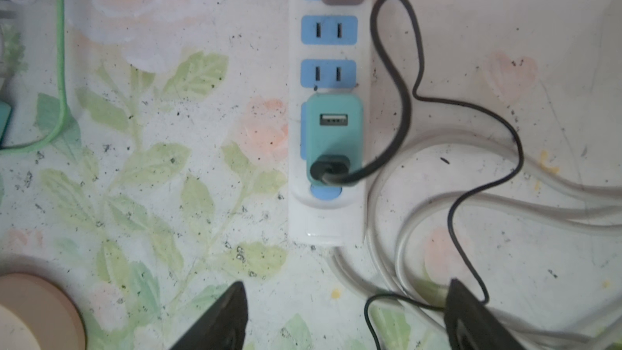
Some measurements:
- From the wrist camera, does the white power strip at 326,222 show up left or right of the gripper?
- Left.
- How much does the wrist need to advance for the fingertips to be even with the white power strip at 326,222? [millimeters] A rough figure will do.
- 67 millimeters.
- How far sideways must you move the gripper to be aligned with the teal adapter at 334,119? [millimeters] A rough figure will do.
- Left: 4 millimeters.
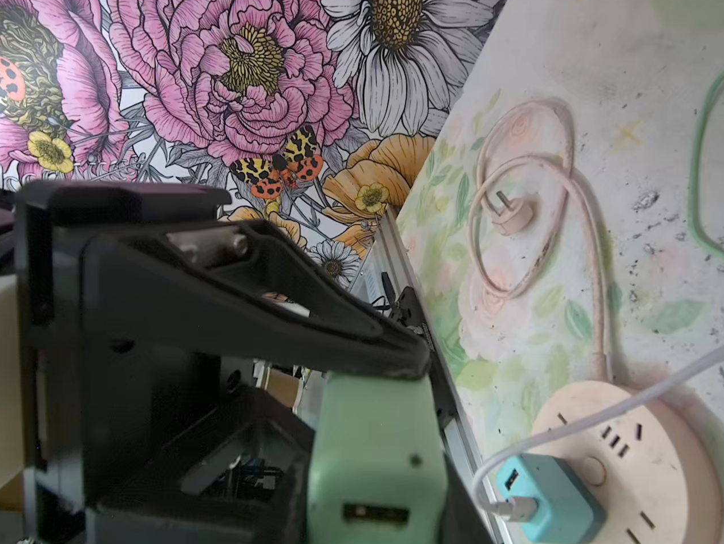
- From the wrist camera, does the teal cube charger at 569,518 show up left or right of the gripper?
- Right.
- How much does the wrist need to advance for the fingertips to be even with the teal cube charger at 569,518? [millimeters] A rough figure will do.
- 64 millimeters.
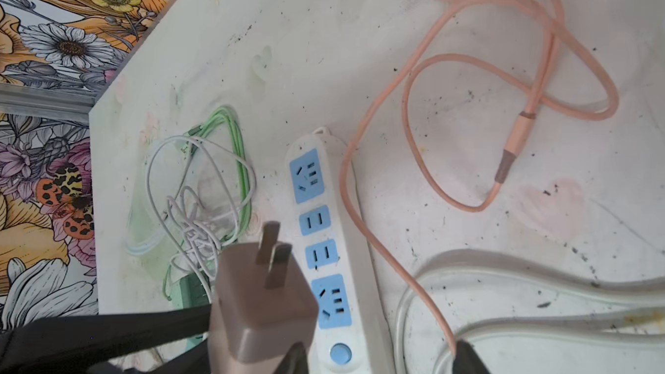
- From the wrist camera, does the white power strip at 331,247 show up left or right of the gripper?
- Left.
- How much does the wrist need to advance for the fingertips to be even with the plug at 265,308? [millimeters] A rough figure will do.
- 13 millimeters.
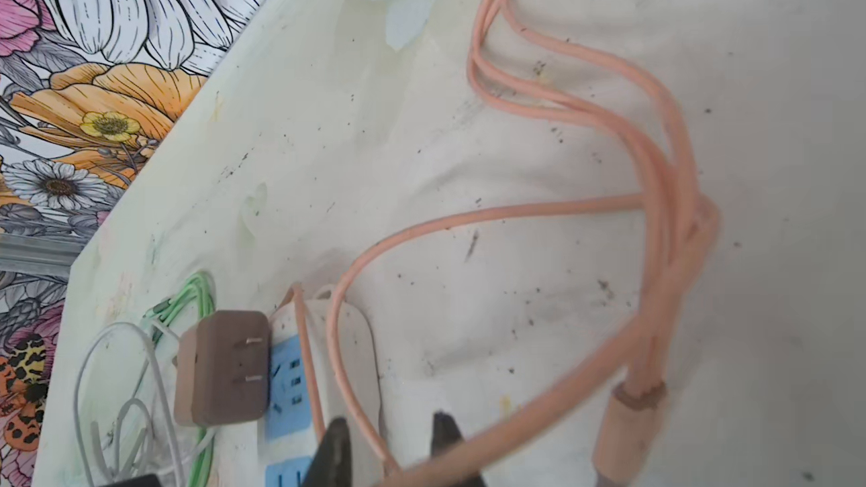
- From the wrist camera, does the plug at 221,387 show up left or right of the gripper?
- Left.
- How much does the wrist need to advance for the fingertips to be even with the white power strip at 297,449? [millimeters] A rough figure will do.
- 48 millimeters.
